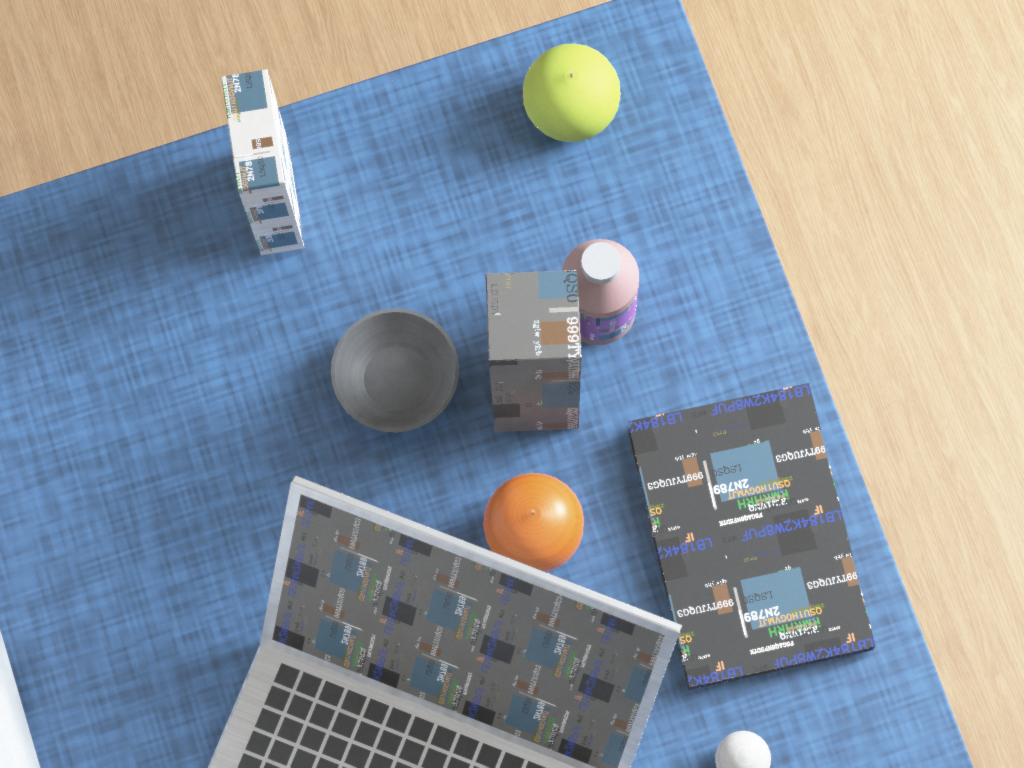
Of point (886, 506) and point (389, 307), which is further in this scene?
point (886, 506)

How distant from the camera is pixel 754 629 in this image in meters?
2.072

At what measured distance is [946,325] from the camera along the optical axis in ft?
9.195

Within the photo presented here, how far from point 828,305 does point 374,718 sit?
3.058 ft

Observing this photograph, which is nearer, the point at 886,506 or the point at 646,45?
the point at 646,45

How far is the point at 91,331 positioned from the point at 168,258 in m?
0.087

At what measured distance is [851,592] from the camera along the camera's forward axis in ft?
6.819

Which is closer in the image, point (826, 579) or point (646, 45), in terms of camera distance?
point (826, 579)

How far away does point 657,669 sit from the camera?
195.5cm

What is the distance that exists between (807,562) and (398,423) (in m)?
0.345

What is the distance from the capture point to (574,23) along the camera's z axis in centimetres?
222.6

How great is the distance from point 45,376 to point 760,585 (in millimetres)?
604

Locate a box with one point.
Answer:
(262,162)

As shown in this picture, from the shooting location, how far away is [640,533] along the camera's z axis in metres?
2.114

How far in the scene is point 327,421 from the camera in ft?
7.027

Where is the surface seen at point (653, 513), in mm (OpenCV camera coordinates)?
(112, 103, 2097)

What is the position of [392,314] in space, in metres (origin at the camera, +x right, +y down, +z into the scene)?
(-0.097, -0.056, 2.135)

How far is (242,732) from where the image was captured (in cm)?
206.7
